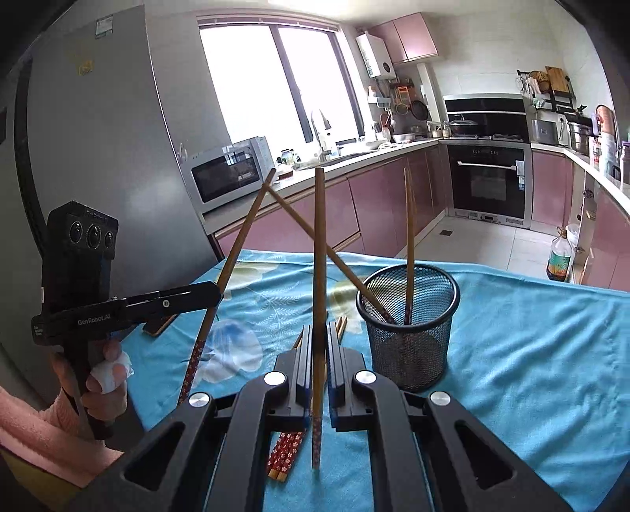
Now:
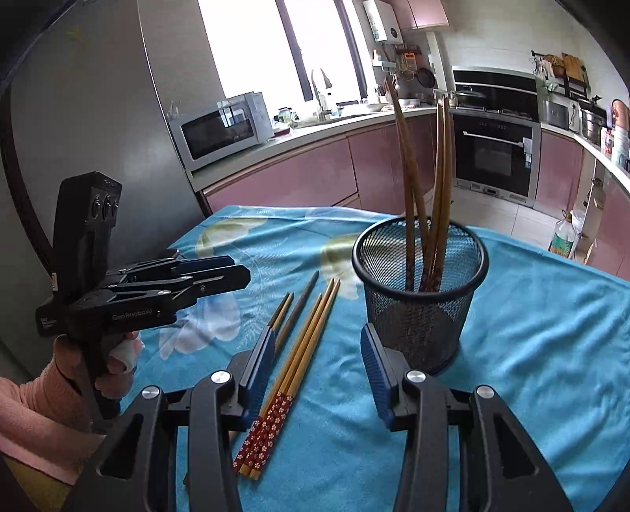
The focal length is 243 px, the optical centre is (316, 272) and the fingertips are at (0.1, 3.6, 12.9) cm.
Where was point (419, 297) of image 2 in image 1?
[407, 328]
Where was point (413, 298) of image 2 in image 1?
[403, 330]
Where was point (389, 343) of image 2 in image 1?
[389, 365]
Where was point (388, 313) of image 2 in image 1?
[387, 343]
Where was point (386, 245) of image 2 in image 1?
[385, 286]
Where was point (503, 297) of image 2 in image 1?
[487, 322]
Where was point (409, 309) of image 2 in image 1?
[404, 338]
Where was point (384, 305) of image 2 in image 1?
[383, 337]
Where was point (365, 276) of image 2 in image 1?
[365, 315]
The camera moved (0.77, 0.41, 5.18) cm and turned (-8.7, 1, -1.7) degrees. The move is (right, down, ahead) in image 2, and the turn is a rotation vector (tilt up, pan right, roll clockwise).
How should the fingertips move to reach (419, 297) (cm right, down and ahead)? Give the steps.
Same point in image 1: (407, 328)
Lens distortion: small
Corrected for the turn = (407, 328) rotated by (8.7, -1, 1.7) degrees = (399, 292)
Disparity in x = 399 − 419 = -20 px
Pixels from centre = 399 − 316 = 83 px
Depth = (focal length × move right − pixels from centre × move ahead) / disparity = (243 × 0.77 − 83 × 5.18) / (-20) = (187.11 − 429.94) / (-20) = -242.83 / (-20) = 12.1 cm
Right of the camera ≈ 5.5 cm
Down from the camera ≈ 1.3 cm
From the fingertips = (right, down, depth) − fingertips = (5.5, 1.3, 12.1) − (0.1, 3.6, 12.9) = (5.4, -2.3, -0.8) cm
Would closing now pinch that exact spot? no
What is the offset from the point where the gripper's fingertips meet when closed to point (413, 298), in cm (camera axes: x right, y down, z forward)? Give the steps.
Same point in image 1: (403, 330)
Lens distortion: small
Corrected for the turn = (403, 330) rotated by (8.7, -1, 1.7) degrees = (395, 294)
Disparity in x = 395 − 413 = -18 px
Pixels from centre = 395 − 316 = 79 px
Depth = (focal length × move right − pixels from centre × move ahead) / disparity = (243 × 0.77 − 79 × 5.18) / (-18) = (187.11 − 409.22) / (-18) = -222.11 / (-18) = 12.3 cm
Right of the camera ≈ 5.2 cm
Down from the camera ≈ 1.4 cm
From the fingertips = (right, down, depth) − fingertips = (5.2, 1.4, 12.3) − (0.1, 3.6, 12.9) = (5.1, -2.2, -0.6) cm
Would closing now pinch that exact spot? no
